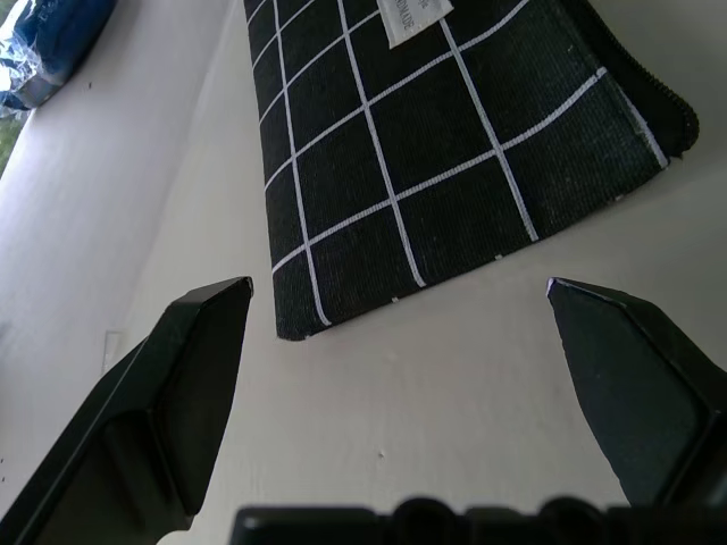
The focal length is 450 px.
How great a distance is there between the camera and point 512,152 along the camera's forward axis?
0.13 meters

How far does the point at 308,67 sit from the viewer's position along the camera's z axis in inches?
7.34

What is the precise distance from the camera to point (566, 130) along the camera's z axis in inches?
4.67

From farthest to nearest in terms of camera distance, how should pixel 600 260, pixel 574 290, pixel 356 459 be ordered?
pixel 356 459 → pixel 600 260 → pixel 574 290

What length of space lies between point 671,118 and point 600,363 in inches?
2.53

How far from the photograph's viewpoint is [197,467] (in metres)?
0.07

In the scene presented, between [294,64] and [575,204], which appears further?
[294,64]

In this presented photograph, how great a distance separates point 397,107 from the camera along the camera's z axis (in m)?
0.15

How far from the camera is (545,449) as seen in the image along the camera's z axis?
0.11 m

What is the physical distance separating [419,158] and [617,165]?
56 mm

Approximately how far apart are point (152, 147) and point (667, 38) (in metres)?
0.28

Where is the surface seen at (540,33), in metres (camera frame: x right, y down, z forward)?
(0.051, -0.068, 0.127)

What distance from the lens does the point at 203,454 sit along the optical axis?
7.4cm

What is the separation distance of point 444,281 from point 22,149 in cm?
55.8

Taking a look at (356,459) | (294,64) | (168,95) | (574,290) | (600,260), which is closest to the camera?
(574,290)

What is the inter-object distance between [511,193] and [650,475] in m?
0.08

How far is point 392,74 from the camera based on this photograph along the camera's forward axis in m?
0.16

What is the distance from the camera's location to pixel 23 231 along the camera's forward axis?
38.7 centimetres

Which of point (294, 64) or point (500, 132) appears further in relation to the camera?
point (294, 64)

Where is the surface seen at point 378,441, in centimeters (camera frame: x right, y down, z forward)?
(0.5, 5.1, 13.4)

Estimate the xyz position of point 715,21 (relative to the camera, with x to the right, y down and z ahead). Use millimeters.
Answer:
(94, -66, 118)

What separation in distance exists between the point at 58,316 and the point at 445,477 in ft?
0.90

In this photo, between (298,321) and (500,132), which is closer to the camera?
(500,132)
